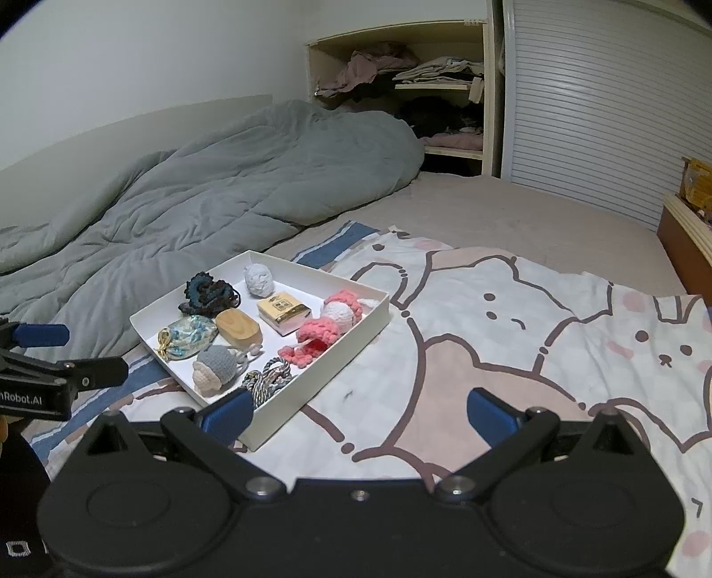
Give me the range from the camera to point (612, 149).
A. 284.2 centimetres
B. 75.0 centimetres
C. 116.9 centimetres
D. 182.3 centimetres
B
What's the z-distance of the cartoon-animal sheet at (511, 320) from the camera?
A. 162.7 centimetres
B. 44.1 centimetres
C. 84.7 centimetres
B
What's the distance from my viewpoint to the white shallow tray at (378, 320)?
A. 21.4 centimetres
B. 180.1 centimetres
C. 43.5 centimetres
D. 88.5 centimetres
C
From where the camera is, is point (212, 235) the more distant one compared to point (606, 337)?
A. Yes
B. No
A
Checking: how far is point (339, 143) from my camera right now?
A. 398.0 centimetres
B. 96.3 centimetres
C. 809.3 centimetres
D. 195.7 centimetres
B
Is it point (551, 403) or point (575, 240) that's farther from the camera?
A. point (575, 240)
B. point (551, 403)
A
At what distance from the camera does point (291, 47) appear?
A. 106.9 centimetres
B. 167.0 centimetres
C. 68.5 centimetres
A
